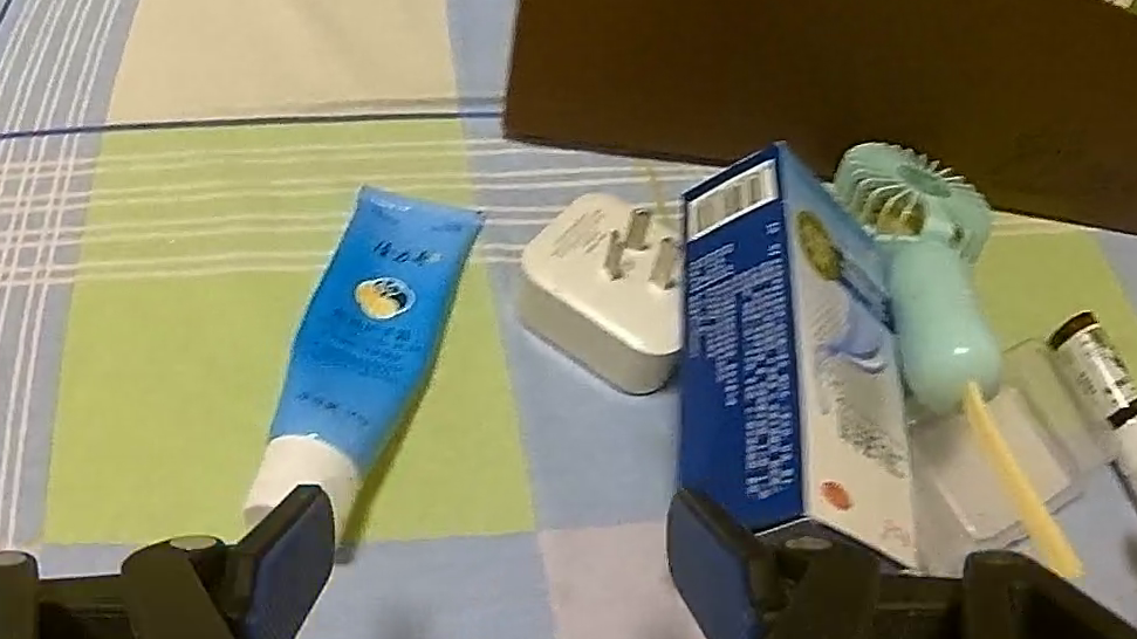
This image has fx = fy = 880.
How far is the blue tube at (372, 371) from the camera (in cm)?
26.6
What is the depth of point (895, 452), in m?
0.229
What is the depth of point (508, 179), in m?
0.328
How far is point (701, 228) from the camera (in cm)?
26.0
